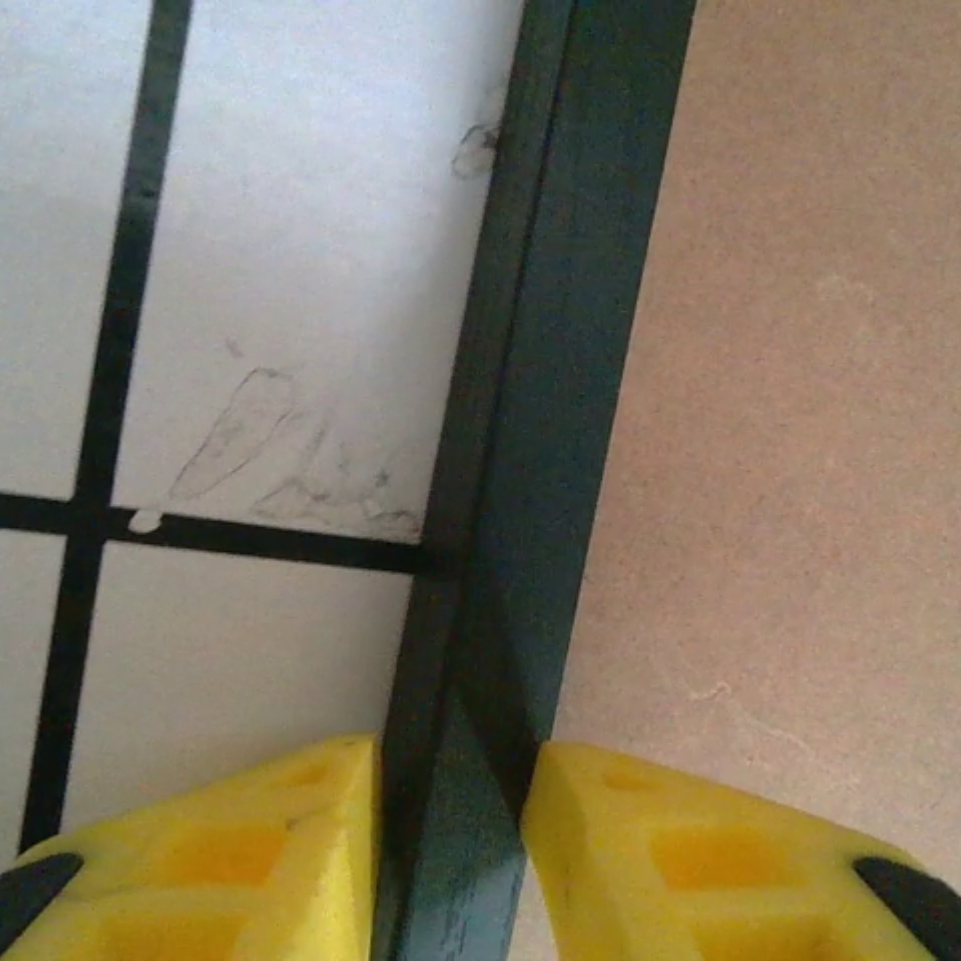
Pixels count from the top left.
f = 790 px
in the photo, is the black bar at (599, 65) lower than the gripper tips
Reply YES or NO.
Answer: NO.
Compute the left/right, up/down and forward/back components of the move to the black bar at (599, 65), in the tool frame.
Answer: 1.4 cm right, then 7.5 cm up, then 3.0 cm forward.
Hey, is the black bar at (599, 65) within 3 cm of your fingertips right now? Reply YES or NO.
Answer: NO.
